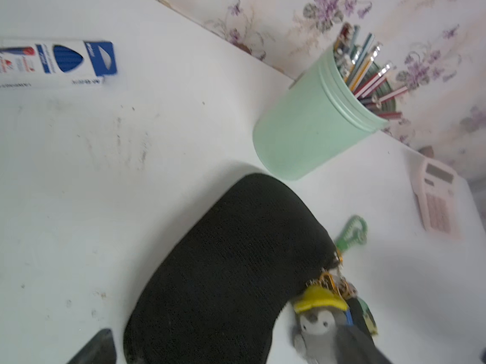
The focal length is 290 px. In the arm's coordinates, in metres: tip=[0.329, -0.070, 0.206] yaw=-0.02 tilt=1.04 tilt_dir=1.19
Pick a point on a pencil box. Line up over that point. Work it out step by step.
Pencil box: at (241, 263)
Where the gripper would land: (115, 336)
Gap right in the picture: about 0.112 m
Gap up in the picture: about 0.062 m
Picture right, in the arm's axes = (cos(yaw), sin(yaw)) = (cos(-0.02), sin(-0.02)) = (1.000, -0.020)
Picture up, in the arm's axes = (-sin(yaw), cos(yaw)) = (0.020, 1.000)
Move = gap right * picture right + gap up * picture up = 0.112 * (1.000, -0.020) + 0.062 * (0.020, 1.000) = (0.113, 0.060) m
Goal = tip + move = (0.329, -0.070) + (0.113, 0.060) = (0.442, -0.010) m
Distance to move = sqrt(0.113^2 + 0.060^2) = 0.128 m
Lined up before the move (within 0.02 m)? 0.128 >= 0.02, so no
